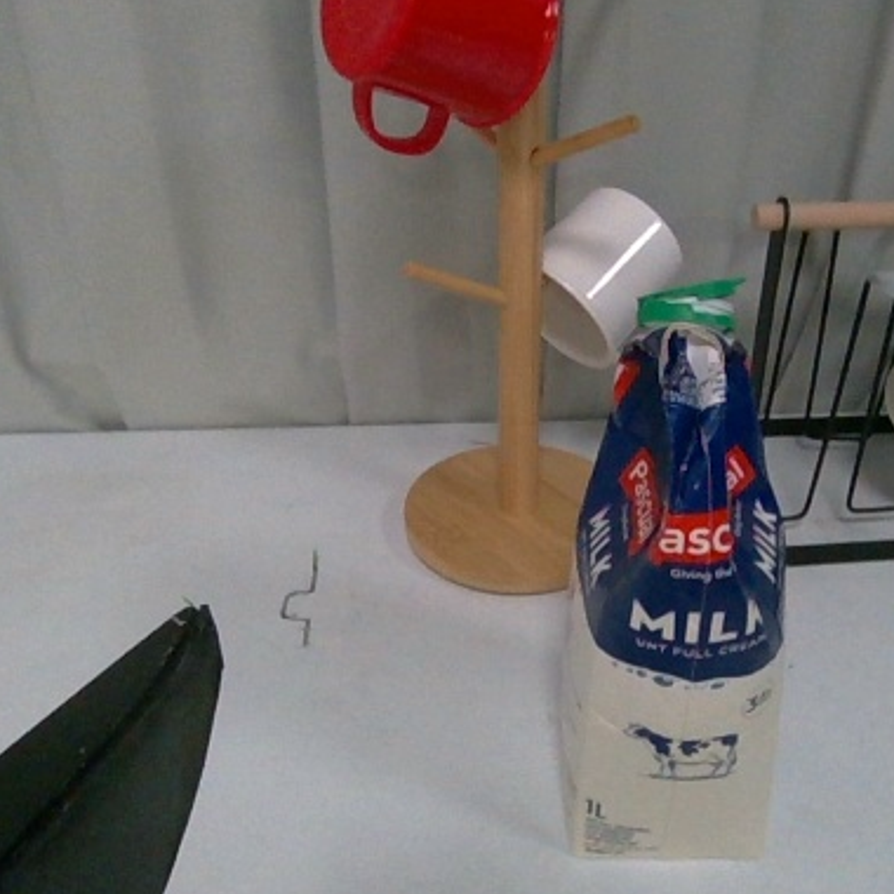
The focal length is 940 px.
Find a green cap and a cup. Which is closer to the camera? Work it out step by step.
Green cap: pixel (702, 304), depth ≈ 28.3 cm
Cup: pixel (441, 15), depth ≈ 33.4 cm
Depths: 28.3 < 33.4
Closer to the camera: green cap
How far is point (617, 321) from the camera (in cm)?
46.3
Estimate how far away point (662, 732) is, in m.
0.301
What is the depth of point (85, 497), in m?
0.553
